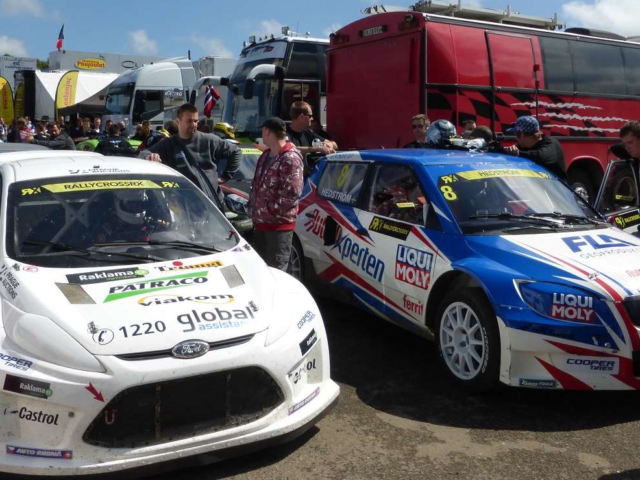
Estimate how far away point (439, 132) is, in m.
7.988
